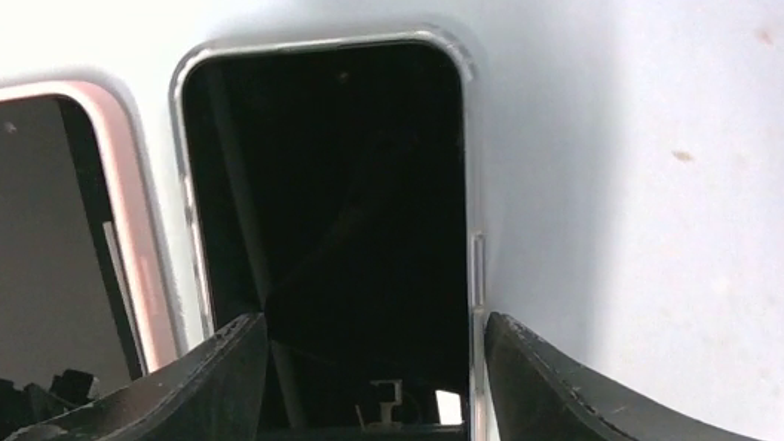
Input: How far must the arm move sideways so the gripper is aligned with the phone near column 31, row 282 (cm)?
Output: left: 10.4
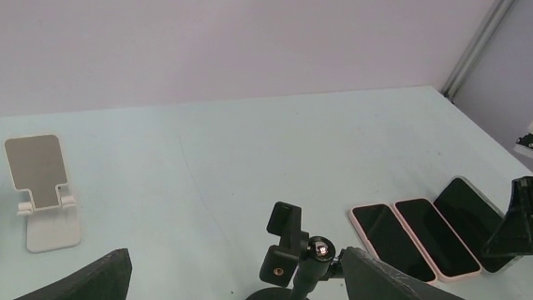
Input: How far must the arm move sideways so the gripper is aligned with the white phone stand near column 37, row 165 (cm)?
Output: left: 24.8
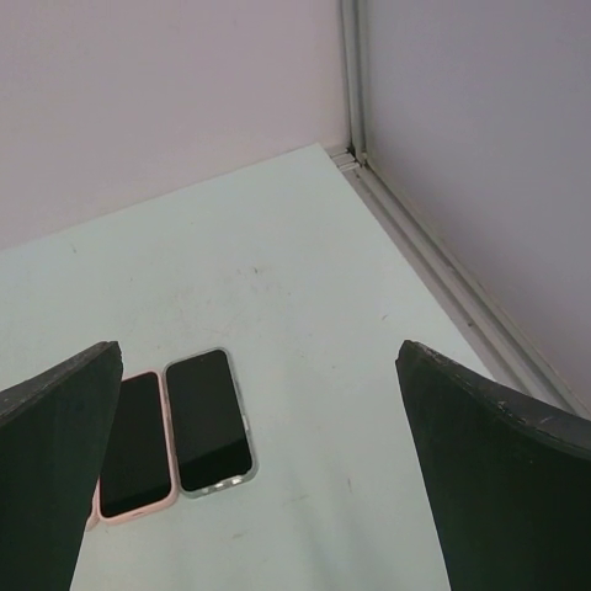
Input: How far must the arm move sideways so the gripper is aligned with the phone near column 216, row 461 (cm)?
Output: left: 4.1
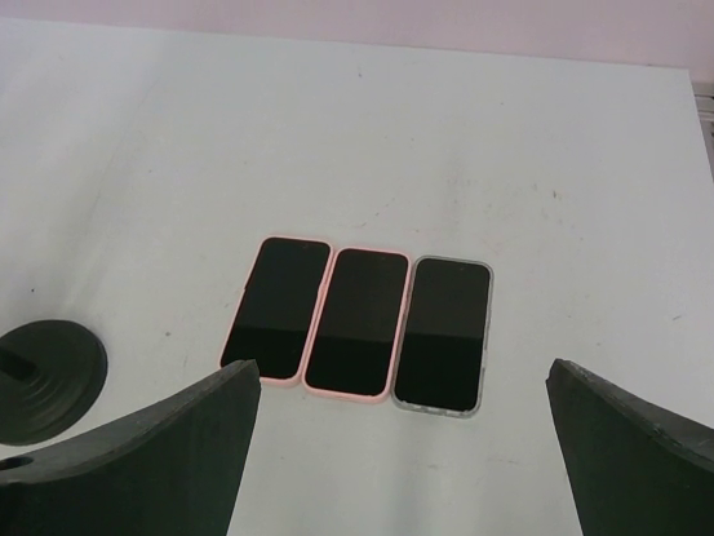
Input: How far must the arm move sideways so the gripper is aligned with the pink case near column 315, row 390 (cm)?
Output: left: 7.5
